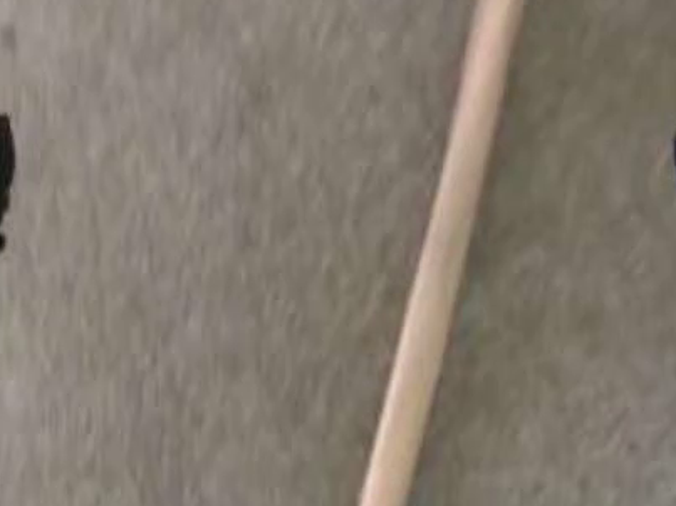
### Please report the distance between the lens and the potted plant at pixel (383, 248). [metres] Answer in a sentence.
I can't see the potted plant here.

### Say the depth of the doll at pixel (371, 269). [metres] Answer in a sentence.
The camera can't see the doll from here.

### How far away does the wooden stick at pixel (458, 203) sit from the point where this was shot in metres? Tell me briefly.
Somewhere near 0.236 meters.

